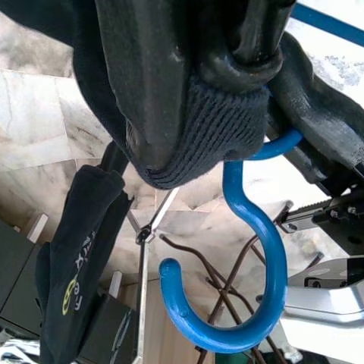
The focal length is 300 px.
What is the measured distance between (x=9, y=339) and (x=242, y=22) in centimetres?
138.2

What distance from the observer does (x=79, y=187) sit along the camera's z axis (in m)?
0.711

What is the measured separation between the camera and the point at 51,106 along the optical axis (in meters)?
1.028

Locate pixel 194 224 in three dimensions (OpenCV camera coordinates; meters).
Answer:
(0.056, 0.199, 1.414)

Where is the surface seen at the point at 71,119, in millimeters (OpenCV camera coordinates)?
(-393, -222, 1056)

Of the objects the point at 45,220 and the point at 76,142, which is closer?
the point at 76,142

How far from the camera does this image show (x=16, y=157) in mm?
1205

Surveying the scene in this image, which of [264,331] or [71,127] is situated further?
[71,127]

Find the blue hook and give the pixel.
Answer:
[277, 273]

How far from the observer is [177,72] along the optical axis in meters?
0.083

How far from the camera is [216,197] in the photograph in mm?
1285

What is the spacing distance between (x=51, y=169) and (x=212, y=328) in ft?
4.120

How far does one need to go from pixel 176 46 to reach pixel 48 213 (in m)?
1.527

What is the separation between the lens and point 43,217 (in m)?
1.430

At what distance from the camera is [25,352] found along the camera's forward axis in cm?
116.5

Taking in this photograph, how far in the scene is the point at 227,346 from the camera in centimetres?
11.0

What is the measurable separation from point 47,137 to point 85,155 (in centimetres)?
15.5

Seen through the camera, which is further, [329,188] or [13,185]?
[13,185]

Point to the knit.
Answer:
(220, 125)
